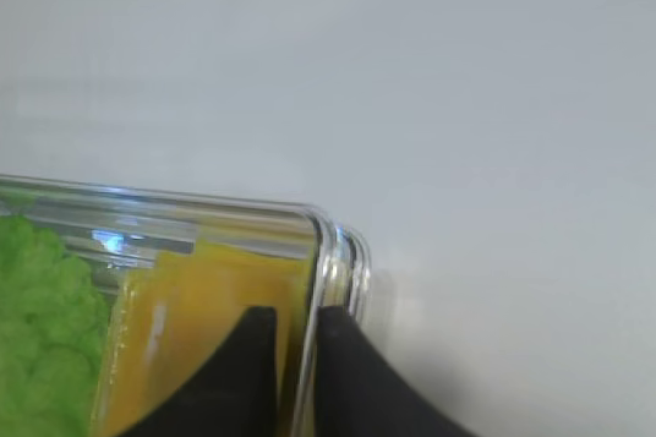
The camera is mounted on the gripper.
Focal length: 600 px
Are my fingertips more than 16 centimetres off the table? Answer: no
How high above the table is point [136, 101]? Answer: It's 0.0 centimetres up.
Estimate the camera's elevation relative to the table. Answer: The camera is at 19.1 centimetres.
